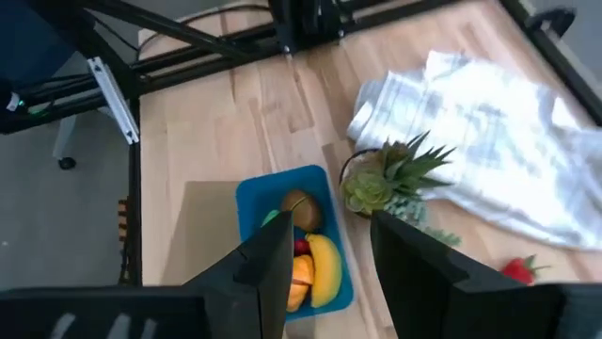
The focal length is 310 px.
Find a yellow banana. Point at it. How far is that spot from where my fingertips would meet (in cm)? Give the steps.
Where the fingertips would meet: pixel (337, 222), depth ≈ 10.9 cm
Yellow banana: pixel (324, 252), depth ≈ 40.5 cm
Forward = object depth - fingertip depth = 40.5 - 10.9 = 29.6 cm
Right of the fingertips ≈ 1.3 cm
Down from the fingertips ≈ 9.1 cm
Distance = √(forward² + right² + down²) = √(29.6² + 1.3² + 9.1²) = 31.0 cm
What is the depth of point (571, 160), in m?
0.419
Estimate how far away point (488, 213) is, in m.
0.417
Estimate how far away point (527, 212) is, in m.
0.399
